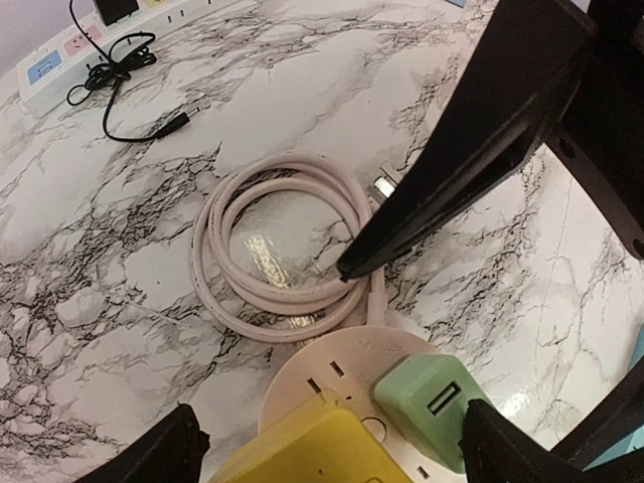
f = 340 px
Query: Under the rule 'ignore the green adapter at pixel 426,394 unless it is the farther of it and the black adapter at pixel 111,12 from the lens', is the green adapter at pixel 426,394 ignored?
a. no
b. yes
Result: b
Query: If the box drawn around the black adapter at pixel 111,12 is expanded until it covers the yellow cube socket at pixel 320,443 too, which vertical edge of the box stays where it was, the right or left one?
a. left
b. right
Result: a
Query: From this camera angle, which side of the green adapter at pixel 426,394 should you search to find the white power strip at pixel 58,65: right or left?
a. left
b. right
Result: a
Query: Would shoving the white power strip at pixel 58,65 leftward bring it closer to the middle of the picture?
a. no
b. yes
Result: a
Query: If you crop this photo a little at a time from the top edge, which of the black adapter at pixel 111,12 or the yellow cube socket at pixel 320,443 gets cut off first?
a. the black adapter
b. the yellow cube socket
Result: a
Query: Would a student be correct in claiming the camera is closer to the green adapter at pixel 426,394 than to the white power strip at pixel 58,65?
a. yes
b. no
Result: a
